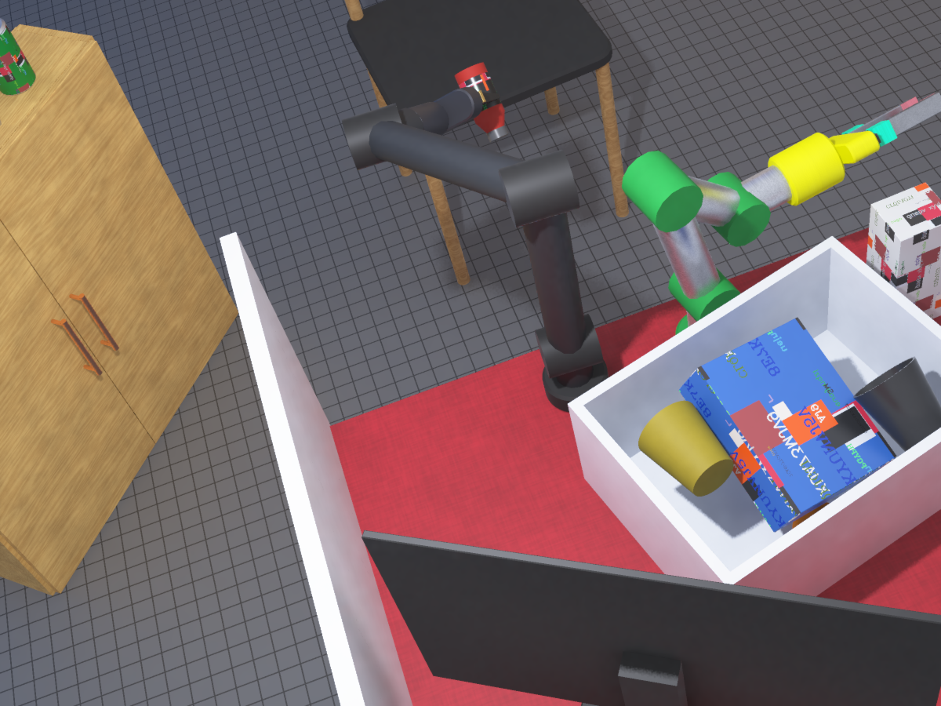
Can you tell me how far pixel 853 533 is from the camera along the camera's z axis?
4.799 ft

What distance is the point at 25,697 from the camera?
2.427 m

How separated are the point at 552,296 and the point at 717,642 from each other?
0.521 metres

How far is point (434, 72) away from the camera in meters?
2.561

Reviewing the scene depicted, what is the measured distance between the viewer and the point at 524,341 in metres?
2.707

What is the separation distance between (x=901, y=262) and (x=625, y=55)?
1687mm

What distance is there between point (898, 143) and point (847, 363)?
130.0 centimetres

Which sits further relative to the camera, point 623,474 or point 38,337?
point 38,337

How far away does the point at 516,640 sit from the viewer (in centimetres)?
128.4

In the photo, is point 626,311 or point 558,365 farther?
point 626,311

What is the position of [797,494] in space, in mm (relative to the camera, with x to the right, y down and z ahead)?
(364, 158, 1459)

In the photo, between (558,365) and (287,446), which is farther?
(558,365)

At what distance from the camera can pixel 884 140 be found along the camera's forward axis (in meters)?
1.589

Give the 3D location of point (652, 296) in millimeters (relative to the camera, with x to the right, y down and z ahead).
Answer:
(377, -116, 2715)

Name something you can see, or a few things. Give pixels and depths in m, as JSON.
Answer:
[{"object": "bottle", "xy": [490, 110], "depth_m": 1.867}, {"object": "cup", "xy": [902, 403], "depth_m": 1.478}]

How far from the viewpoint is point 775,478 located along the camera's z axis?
1462 millimetres

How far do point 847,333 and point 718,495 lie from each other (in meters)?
0.281

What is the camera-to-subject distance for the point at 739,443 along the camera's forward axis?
148.9cm
